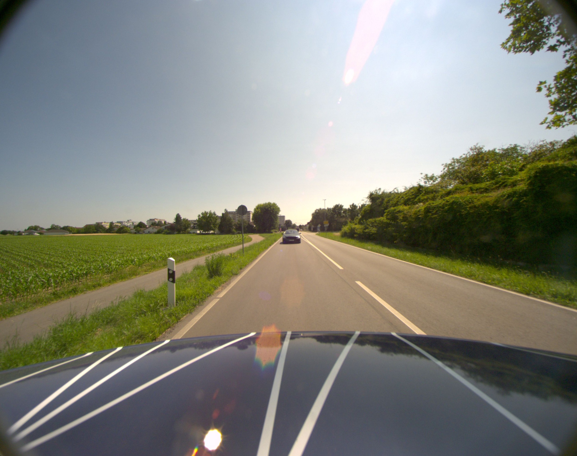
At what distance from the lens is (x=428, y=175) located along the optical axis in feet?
61.6

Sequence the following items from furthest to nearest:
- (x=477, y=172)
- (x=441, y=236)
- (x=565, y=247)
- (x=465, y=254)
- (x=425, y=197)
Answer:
(x=425, y=197) > (x=477, y=172) > (x=441, y=236) > (x=465, y=254) > (x=565, y=247)

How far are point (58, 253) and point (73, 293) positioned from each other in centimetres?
3191

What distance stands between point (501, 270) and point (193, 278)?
1040 centimetres

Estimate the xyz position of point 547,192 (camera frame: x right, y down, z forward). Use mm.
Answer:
(8019, -1168, 6313)

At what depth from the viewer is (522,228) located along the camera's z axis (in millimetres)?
6791

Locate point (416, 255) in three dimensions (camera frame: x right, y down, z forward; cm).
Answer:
(699, 138, 1114)

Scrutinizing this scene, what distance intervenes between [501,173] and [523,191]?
5385 mm

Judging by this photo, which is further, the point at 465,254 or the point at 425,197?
the point at 425,197

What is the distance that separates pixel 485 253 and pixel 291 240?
1548 cm

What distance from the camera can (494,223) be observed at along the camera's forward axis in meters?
7.70

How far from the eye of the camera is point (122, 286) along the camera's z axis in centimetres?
865

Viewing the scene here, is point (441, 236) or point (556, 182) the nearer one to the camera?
point (556, 182)

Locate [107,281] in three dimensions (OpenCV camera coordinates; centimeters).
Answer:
(-791, 224, 880)

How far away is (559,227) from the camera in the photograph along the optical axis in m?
6.17

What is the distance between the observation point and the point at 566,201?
606 cm

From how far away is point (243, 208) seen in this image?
37.7ft

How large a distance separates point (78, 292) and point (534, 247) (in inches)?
626

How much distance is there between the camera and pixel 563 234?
613 cm

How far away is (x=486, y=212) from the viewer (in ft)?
25.6

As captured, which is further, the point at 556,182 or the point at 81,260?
the point at 81,260

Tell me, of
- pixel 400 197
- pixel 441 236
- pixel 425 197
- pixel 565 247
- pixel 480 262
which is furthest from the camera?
pixel 400 197

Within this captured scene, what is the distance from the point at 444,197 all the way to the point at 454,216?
322 centimetres
